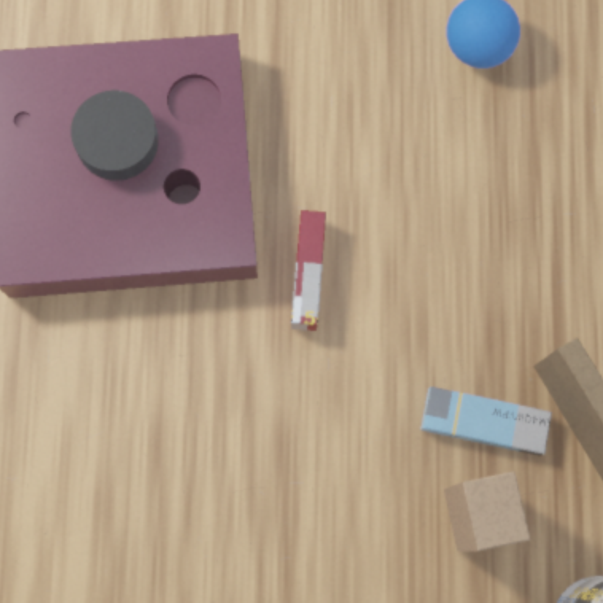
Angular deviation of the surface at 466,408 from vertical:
90°
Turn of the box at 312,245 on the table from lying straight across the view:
85°
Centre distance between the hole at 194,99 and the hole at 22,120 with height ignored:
9.5 centimetres
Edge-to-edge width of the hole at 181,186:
2.0 centimetres
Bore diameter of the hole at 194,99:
3.0 centimetres
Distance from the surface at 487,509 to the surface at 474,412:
8.3 centimetres
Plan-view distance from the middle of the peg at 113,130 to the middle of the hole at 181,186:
4.4 centimetres
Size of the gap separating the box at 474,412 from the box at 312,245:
7.0 centimetres
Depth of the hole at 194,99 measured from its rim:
0.5 centimetres
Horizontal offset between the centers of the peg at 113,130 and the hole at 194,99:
4.8 centimetres
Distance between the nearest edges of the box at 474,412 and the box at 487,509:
1.8 centimetres
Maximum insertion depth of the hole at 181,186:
3.3 centimetres
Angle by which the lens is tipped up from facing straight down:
11°
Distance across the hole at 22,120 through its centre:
1.0 centimetres
